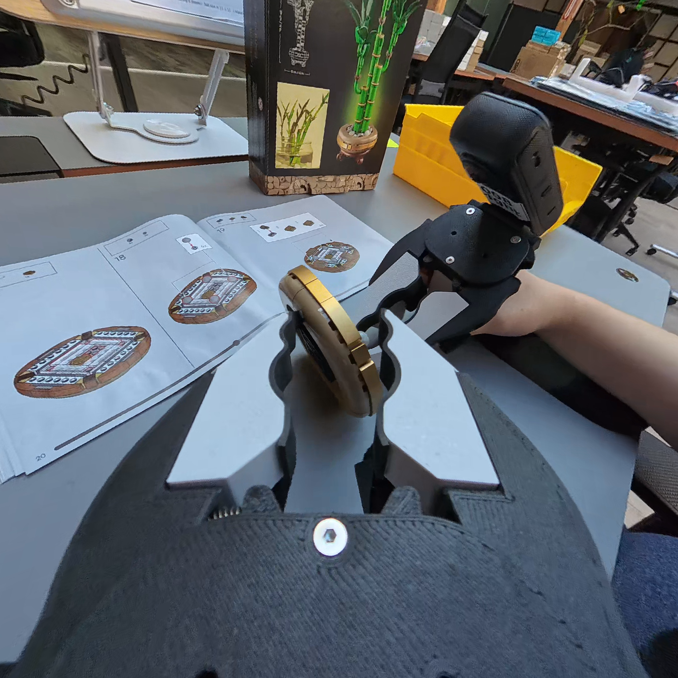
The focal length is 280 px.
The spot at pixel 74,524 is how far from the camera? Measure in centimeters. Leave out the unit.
14.0
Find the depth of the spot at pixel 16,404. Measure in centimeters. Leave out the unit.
16.7
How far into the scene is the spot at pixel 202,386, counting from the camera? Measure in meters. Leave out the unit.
0.088
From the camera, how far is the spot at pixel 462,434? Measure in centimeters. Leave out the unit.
7.3
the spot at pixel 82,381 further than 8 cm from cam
Yes.
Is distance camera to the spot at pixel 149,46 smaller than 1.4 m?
No.
